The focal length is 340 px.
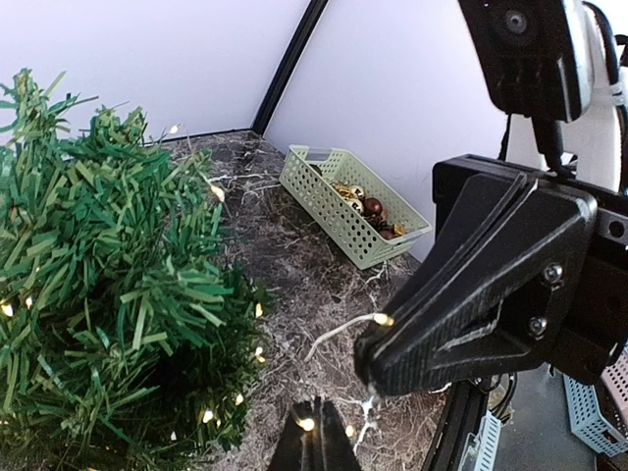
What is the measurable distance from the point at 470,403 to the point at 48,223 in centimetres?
58.4

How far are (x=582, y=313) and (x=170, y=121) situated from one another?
2.405ft

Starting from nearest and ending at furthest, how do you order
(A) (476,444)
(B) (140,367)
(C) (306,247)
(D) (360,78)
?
1. (B) (140,367)
2. (A) (476,444)
3. (C) (306,247)
4. (D) (360,78)

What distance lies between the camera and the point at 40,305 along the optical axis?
3.01 inches

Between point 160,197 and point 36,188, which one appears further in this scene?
point 160,197

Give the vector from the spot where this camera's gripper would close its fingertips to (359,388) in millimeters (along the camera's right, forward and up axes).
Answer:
(68, 317, -144)

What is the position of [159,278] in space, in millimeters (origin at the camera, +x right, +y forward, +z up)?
(-35, 75, -10)

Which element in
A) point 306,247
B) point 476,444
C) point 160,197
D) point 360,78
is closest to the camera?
point 160,197

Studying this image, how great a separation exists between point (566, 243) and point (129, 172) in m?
0.140

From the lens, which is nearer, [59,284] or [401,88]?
[59,284]

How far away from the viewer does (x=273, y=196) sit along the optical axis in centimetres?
66.1

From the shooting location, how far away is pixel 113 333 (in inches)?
3.20

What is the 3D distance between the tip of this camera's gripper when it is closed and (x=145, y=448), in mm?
69

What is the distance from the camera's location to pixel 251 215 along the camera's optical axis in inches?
22.99

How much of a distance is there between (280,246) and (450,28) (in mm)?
592

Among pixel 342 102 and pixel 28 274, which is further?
pixel 342 102

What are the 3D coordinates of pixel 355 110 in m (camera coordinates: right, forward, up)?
(0.122, 0.778, 0.309)

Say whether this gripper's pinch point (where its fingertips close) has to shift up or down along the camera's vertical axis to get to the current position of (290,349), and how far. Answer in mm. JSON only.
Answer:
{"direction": "down", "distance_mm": 89}

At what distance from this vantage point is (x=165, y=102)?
0.605 meters

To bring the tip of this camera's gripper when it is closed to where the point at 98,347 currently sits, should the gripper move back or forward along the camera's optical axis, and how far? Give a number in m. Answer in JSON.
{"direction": "back", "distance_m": 0.017}

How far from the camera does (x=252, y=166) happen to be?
2.349 ft

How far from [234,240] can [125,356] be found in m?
0.445

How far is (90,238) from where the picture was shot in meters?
0.094

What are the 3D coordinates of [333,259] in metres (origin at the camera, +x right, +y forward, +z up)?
(0.048, 0.595, -0.040)

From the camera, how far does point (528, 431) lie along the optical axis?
456 millimetres

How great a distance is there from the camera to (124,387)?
8.2cm

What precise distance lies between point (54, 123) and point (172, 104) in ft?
2.062
